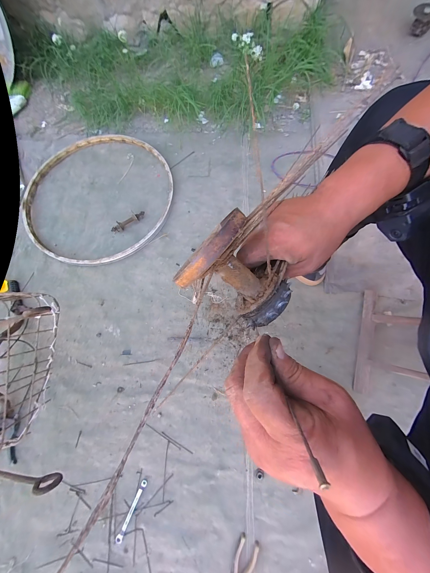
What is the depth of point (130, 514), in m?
0.54
